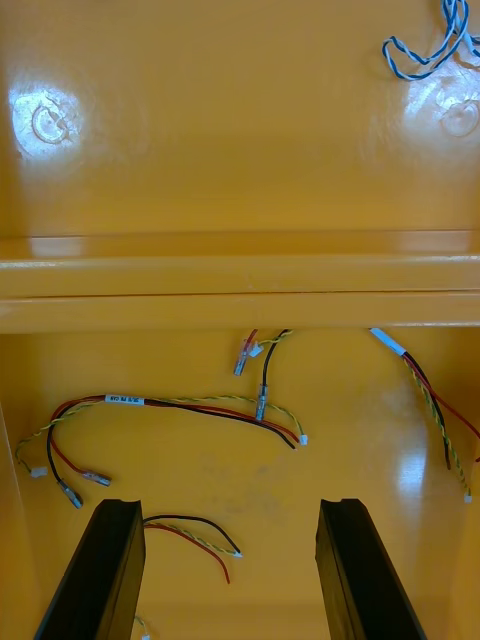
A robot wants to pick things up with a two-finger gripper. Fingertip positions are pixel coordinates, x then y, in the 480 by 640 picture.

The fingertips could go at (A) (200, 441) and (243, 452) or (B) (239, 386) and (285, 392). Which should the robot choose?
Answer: B

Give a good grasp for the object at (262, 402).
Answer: [[238, 387], [285, 389]]

